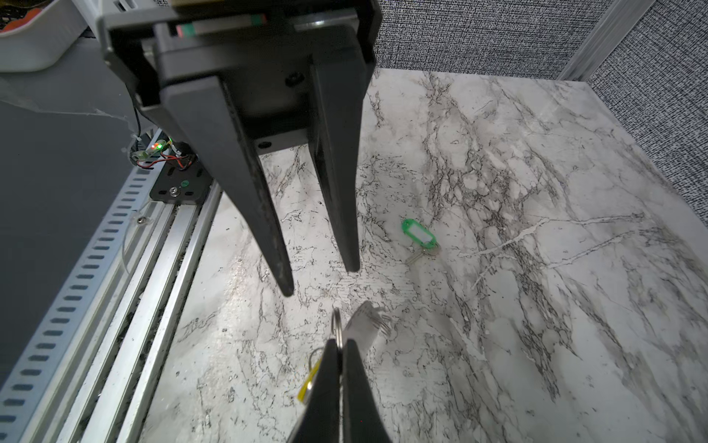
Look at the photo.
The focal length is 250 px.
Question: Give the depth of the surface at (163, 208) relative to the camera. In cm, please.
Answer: ~33.1 cm

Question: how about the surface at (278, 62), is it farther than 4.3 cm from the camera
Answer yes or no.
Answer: yes

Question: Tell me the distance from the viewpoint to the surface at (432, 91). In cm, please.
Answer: ~50.2 cm

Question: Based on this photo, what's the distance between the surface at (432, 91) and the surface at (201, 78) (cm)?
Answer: ~51.4 cm

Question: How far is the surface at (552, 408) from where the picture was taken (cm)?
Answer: ~23.9 cm

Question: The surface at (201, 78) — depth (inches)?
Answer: ~3.3 in

